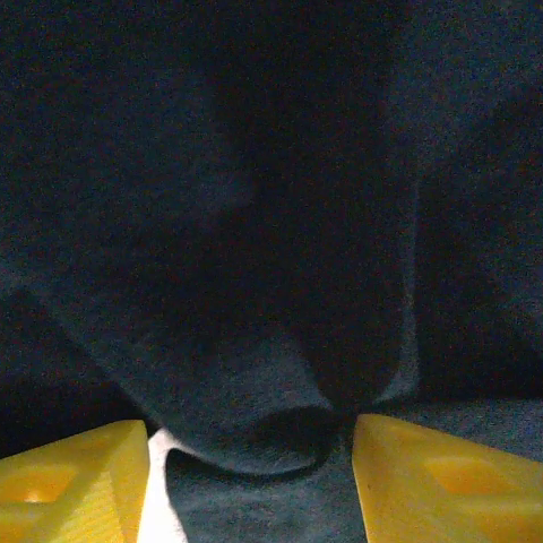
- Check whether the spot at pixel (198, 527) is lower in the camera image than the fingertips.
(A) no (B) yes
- B
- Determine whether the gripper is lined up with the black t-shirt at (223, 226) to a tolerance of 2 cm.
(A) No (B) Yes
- A
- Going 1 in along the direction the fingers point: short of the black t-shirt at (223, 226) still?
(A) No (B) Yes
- A
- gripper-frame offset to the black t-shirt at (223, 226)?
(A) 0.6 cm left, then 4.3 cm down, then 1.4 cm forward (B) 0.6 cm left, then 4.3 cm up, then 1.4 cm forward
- B
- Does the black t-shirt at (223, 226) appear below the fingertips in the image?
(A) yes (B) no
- B
